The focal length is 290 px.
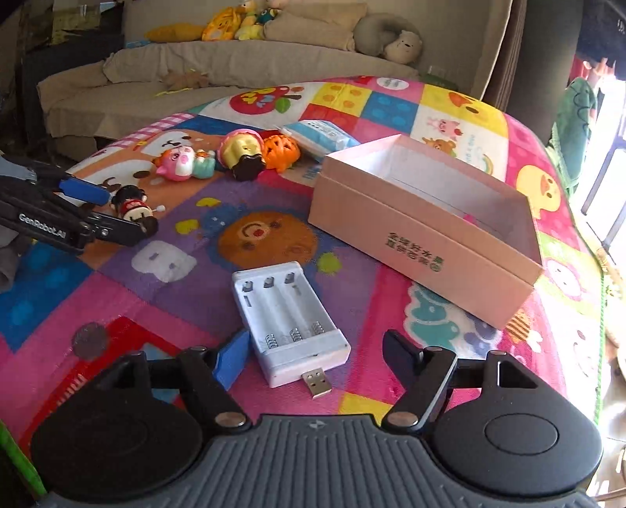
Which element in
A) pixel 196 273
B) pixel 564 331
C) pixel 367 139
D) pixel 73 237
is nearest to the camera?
pixel 73 237

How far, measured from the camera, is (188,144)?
384 mm

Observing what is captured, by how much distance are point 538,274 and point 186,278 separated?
25.7 cm

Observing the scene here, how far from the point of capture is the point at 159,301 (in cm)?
17.4

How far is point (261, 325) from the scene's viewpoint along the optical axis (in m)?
0.15

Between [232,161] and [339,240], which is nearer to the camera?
[339,240]

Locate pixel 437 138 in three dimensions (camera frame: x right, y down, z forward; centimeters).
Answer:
(22.4, -23.6, 47.5)

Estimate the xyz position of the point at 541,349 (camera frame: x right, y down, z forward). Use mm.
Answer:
(202, 76, 197)

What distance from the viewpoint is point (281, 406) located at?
14.0 cm

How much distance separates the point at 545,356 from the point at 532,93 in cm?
103.9

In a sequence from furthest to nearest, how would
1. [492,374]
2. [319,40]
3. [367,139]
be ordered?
1. [319,40]
2. [367,139]
3. [492,374]

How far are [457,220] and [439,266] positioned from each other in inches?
1.60

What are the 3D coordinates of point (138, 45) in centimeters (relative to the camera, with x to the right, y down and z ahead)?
(-125.4, -154.2, 131.1)

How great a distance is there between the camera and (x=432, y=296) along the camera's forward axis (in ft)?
0.74

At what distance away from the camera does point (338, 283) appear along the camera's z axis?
0.720 ft

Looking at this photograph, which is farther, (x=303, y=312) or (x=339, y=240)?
(x=339, y=240)

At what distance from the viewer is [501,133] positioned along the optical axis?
47.2cm

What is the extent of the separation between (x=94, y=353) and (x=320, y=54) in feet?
4.47

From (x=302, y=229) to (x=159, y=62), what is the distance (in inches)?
75.05

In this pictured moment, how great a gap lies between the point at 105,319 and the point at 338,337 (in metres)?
0.15

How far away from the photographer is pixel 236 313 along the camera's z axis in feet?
0.59

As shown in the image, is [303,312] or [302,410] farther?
[303,312]

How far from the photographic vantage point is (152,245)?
21.2 centimetres
